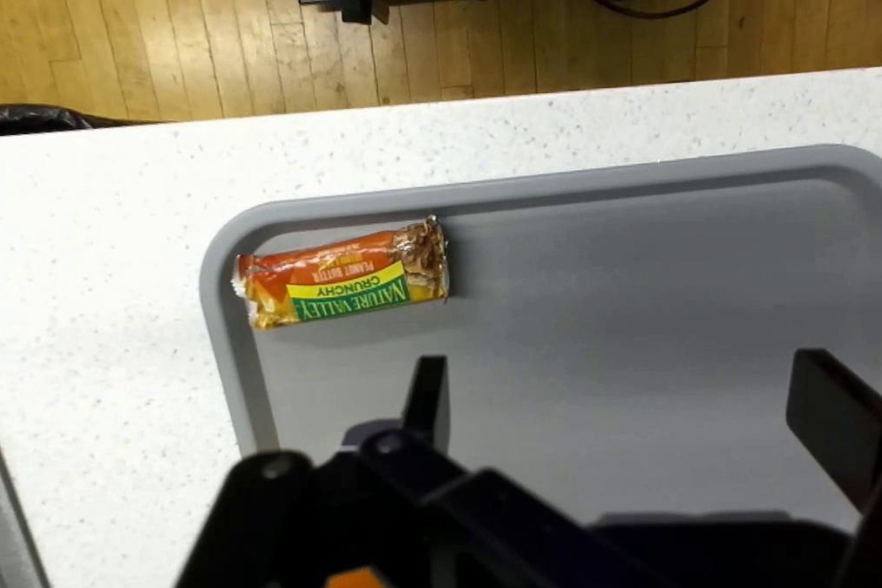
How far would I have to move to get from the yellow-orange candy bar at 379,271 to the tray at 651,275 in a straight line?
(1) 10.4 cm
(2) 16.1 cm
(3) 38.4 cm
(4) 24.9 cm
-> (2) 16.1 cm
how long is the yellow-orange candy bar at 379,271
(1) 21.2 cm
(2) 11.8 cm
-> (2) 11.8 cm
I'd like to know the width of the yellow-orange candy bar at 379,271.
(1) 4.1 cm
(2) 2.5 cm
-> (1) 4.1 cm
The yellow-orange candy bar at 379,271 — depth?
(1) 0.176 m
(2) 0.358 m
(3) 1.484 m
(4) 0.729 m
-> (2) 0.358 m
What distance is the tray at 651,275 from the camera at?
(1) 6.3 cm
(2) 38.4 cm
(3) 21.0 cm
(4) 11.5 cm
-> (2) 38.4 cm
